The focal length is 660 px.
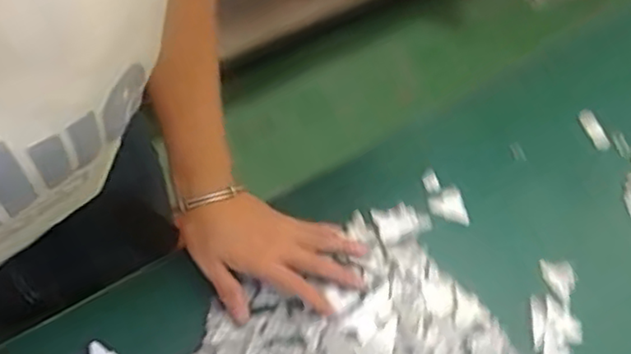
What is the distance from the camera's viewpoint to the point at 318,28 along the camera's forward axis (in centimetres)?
147.1

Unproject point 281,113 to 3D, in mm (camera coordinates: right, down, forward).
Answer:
(-75, -144, 1518)

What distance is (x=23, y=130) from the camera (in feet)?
0.908

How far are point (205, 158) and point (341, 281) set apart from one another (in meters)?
0.151

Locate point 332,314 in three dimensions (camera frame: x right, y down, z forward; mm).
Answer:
(15, 114, 543)

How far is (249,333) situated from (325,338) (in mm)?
62

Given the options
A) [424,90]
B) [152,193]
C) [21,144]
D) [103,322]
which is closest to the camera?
[21,144]

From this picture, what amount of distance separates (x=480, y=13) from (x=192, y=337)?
1282 millimetres

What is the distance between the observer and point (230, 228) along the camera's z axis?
532 mm

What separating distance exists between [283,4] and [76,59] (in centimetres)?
124.1

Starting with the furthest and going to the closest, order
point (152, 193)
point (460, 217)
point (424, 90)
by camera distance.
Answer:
1. point (424, 90)
2. point (152, 193)
3. point (460, 217)

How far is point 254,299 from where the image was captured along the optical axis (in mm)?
552

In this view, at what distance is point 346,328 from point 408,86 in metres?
0.969

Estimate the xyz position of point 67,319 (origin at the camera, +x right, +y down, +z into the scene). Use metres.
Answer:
(-0.195, 0.112, 0.530)

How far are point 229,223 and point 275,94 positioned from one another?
1009 mm

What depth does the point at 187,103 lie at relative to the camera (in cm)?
51.3

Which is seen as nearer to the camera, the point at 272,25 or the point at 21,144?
the point at 21,144

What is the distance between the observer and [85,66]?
28.0cm

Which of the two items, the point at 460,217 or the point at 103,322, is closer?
the point at 103,322

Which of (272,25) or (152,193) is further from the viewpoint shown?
(272,25)

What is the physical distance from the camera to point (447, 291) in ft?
1.825

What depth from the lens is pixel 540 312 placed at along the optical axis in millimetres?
555

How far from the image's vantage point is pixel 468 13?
5.168 ft
